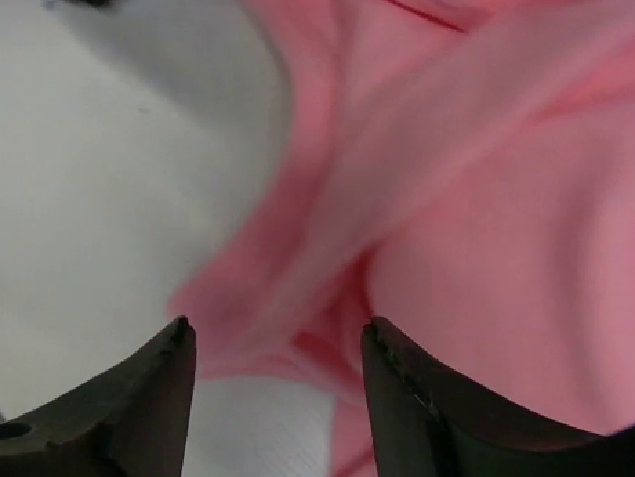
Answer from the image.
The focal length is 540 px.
Prompt: Say the depth of the point at column 326, row 403.
Response: ~22.5 centimeters

Prompt: How far do you reckon the point at column 280, row 213 is from the point at column 77, row 440?
Response: ~14.7 centimeters

Prompt: Depth of the point at column 621, row 364 from the viewer?
Response: ~15.6 centimeters

Prompt: Camera distance of the point at column 220, row 369?
Response: ~22.8 centimeters

Prompt: Please tell me the depth of the point at column 77, row 440 as seen from the camera.
Response: ~6.6 centimeters

Prompt: Okay, the point at column 308, row 68 versus the point at column 89, row 353: which one's closer to the camera?
Response: The point at column 308, row 68

Prompt: is the camera less than 28 centimeters away from the point at column 280, row 213
Reply YES or NO.
Response: YES

